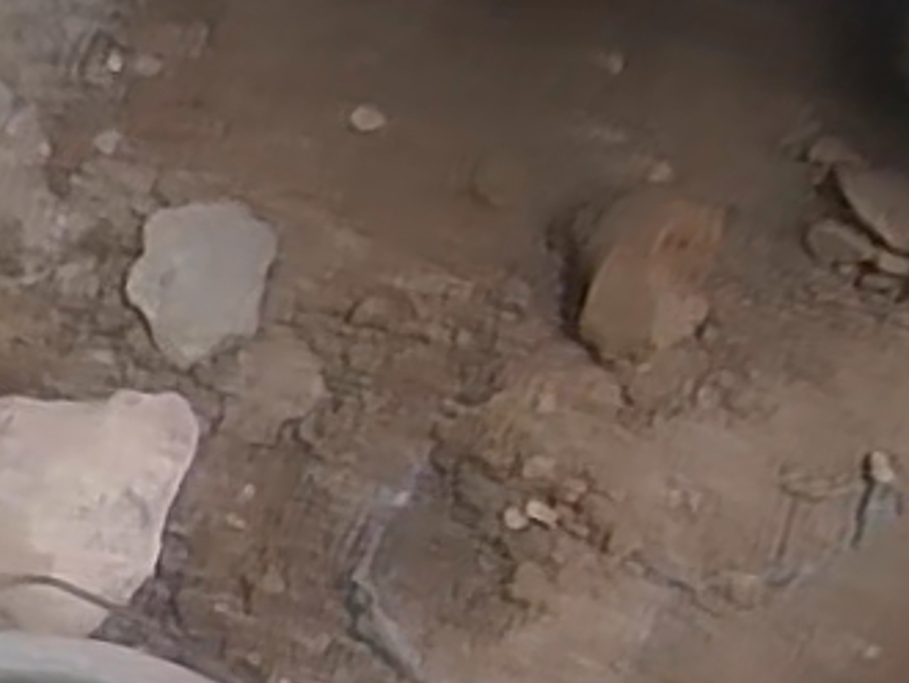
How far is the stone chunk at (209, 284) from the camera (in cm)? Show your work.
Endpoints: (195, 201), (195, 365)
Real size ≈ 6.7 cm
Apparent size = 365 - 201 = 164 px
Focal length ≈ 1570 px
Distance = focal length * real size / apparent size = 1570 * 6.7 / 164 = 64.1 cm
